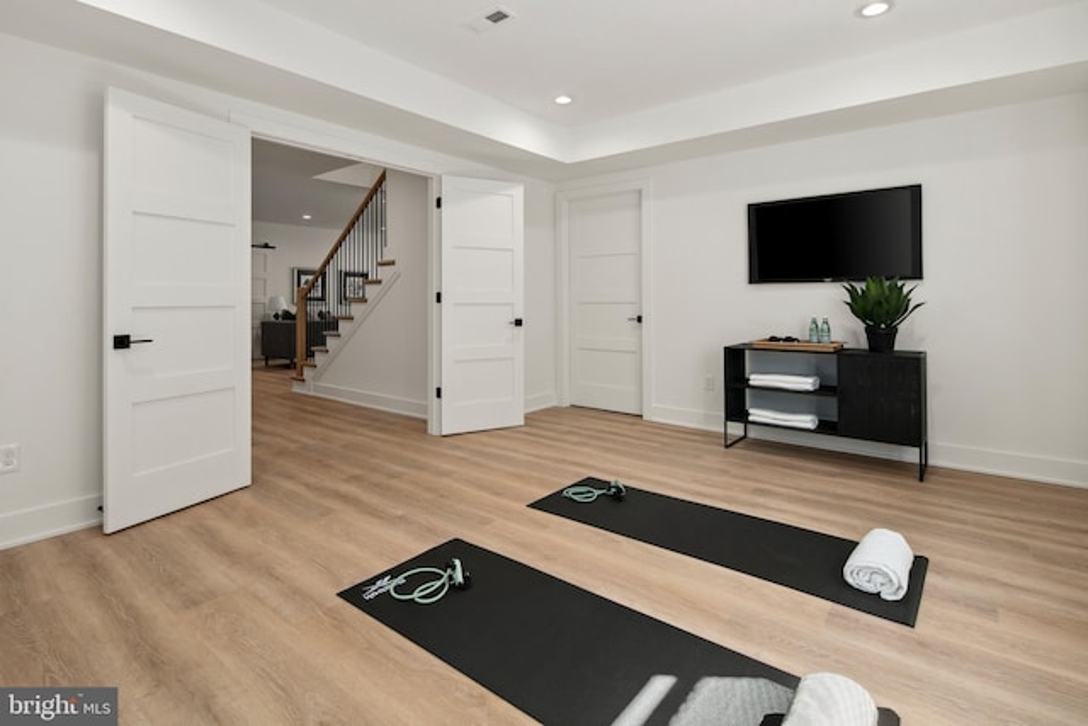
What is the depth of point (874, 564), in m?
2.088
